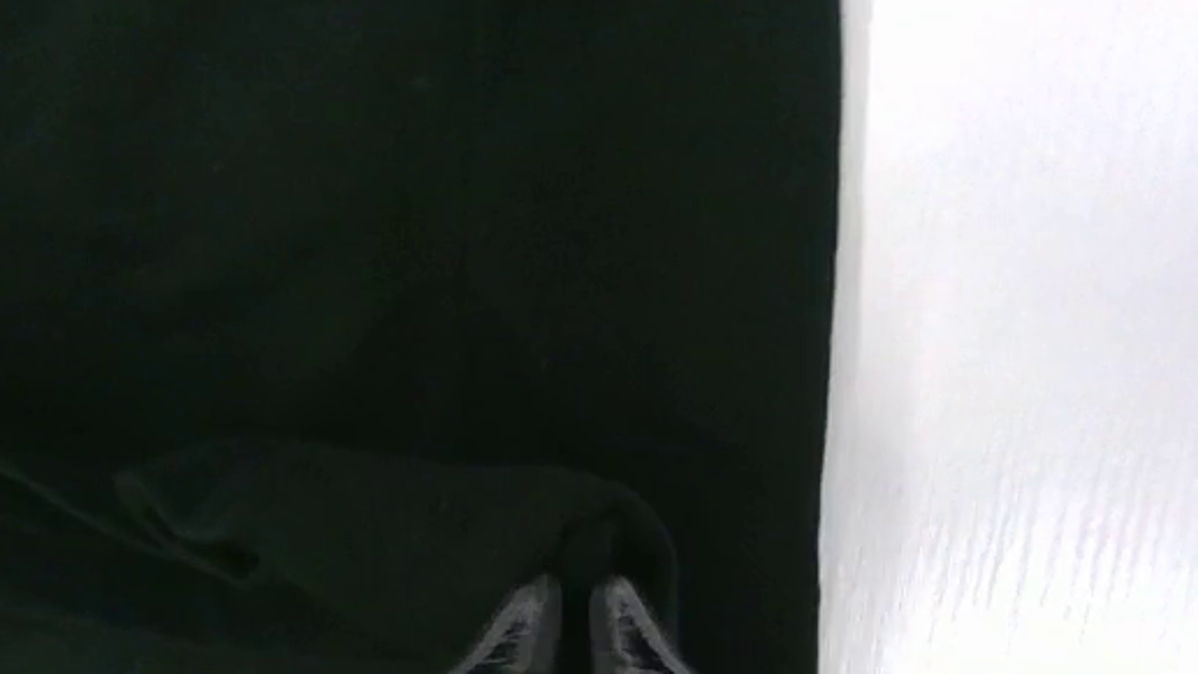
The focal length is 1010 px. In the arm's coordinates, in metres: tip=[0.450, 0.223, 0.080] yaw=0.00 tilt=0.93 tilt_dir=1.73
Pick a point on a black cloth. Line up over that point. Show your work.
Black cloth: at (293, 228)
Going straight down, the gripper lands at: (633, 576)
Gap right in the image ≈ -0.070 m
Gap up in the image ≈ 0.071 m
Image right, in the arm's axes = (cos(yaw), sin(yaw)) = (cos(0.00), sin(0.00)) = (1.000, 0.000)
Image up, in the arm's axes = (-sin(yaw), cos(yaw)) = (0.000, 1.000)
Move = gap right × image right + gap up × image up = -0.070 × (1.000, 0.000) + 0.071 × (0.000, 1.000) = (-0.070, 0.071) m
Target = tip + move = (0.450, 0.223) + (-0.070, 0.071) = (0.380, 0.294) m
Length of the move = √((-0.070)² + 0.071²) = 0.100 m
Lined up to begin with (within 0.02 m)? 0.100 ≥ 0.02, so no
